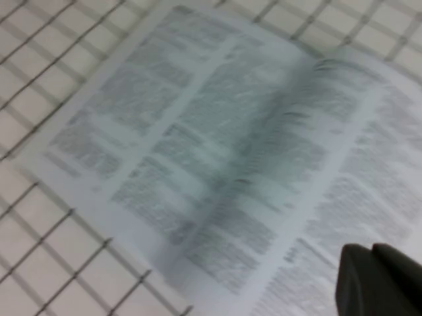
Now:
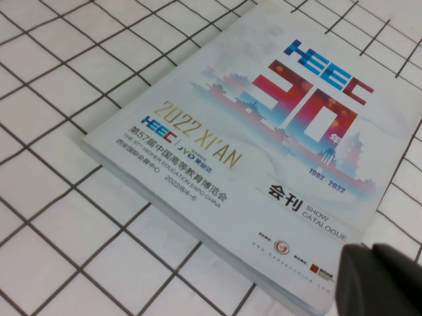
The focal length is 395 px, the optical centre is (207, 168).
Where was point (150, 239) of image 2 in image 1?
out of view
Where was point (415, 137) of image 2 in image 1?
out of view
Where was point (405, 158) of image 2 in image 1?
out of view
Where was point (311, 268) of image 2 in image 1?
out of view
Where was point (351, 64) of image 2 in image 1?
out of view
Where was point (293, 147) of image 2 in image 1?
hidden
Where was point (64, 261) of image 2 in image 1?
out of view
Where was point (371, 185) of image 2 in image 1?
out of view
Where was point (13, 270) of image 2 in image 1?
out of view
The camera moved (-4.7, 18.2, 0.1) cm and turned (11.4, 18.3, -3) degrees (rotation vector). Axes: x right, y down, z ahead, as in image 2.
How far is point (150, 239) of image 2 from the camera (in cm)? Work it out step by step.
In image 1: out of view, so can't triangulate
Depth by eye: about 28.2 cm
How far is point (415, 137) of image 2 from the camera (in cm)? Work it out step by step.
In image 1: out of view, so can't triangulate
Depth by eye: about 41.5 cm
